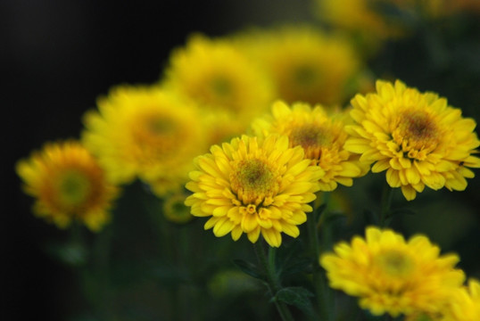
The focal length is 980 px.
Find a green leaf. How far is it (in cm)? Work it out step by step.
Position in the image: (296, 298)
Opposite edges: (277, 292), (312, 307)
Apparent span = √((312 - 277)² + (307 - 292)²) = 38 px
Real span ≈ 1.2 cm
Distance = focal length · real span / apparent span = 980 · 1.2 / 38 = 30.9 cm
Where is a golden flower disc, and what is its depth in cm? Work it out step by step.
Position in the image: (393, 272)
Opposite edges: (320, 261), (461, 283)
Apparent span = √((461 - 320)² + (283 - 261)²) = 143 px
Real span ≈ 4.2 cm
Distance = focal length · real span / apparent span = 980 · 4.2 / 143 = 28.8 cm
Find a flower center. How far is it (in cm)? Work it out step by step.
Position in the image: (252, 181)
Opposite edges: (235, 167), (269, 194)
Apparent span = √((269 - 235)² + (194 - 167)²) = 43 px
Real span ≈ 1.4 cm
Distance = focal length · real span / apparent span = 980 · 1.4 / 43 = 31.9 cm
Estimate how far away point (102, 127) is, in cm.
43.9
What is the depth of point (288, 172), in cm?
32.1
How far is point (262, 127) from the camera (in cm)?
34.2
